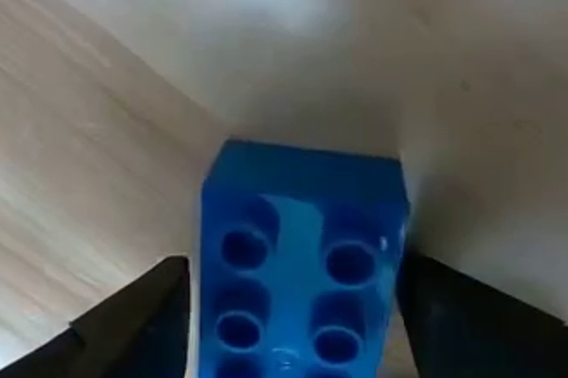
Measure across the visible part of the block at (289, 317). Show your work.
Real size ~ 3.1 cm
Endpoints: (201, 306), (385, 329)
Apparent size = sqrt((385 - 201)**2 + (329 - 306)**2) = 185 px
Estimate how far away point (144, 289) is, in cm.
8.8
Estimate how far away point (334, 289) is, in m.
0.09
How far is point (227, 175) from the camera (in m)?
0.09
